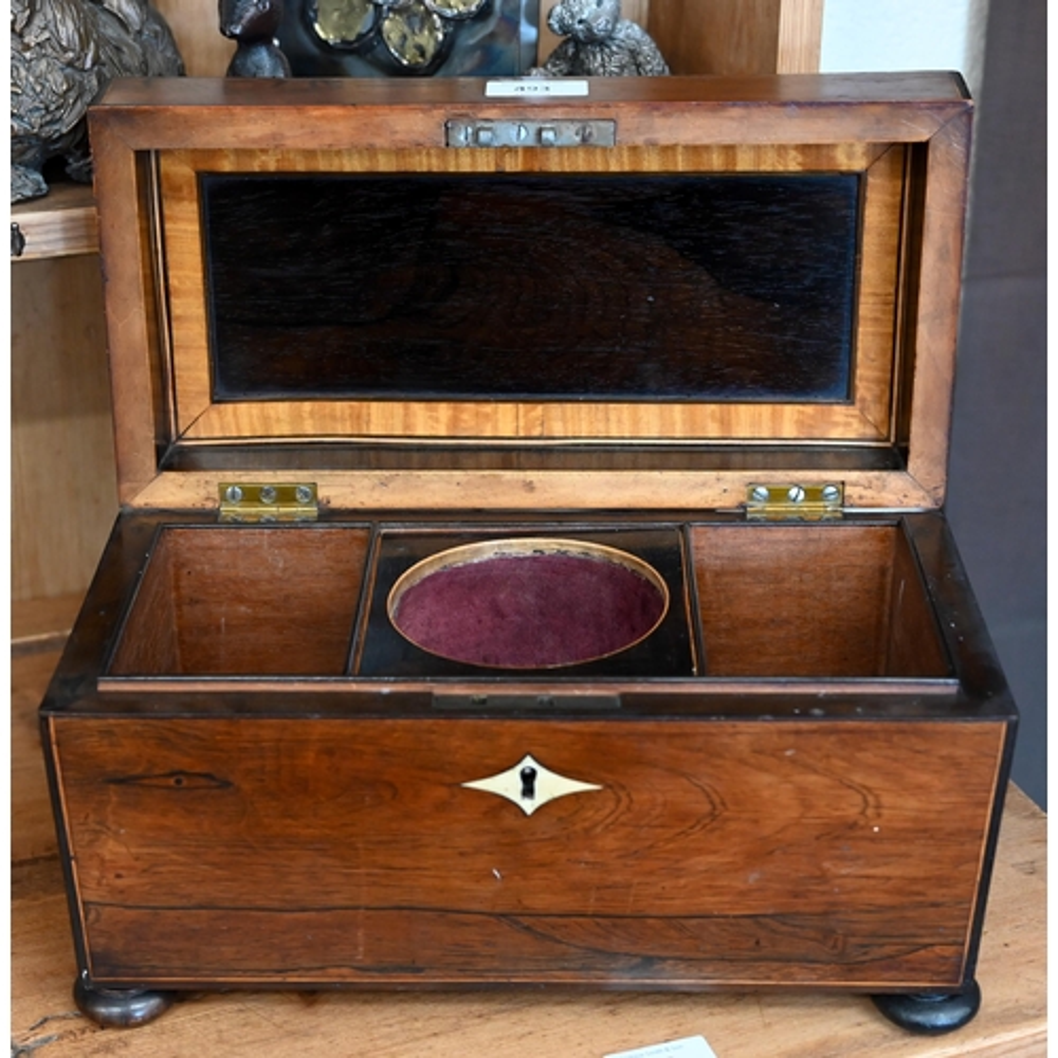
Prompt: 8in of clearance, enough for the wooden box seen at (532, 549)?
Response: No

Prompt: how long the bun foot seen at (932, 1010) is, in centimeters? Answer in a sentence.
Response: Judging from the image, the bun foot seen at (932, 1010) is about 3.1cm long.

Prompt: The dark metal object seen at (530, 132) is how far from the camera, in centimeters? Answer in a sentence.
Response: The camera sees the dark metal object seen at (530, 132) at a depth of 84.2cm.

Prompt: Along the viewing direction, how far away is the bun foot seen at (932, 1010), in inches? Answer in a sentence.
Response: The bun foot seen at (932, 1010) sits 32.1in from the camera.

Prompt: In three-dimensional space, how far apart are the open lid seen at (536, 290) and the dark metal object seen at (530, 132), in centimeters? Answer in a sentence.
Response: Taking depth into account, the open lid seen at (536, 290) and the dark metal object seen at (530, 132) are 8.3cm apart.

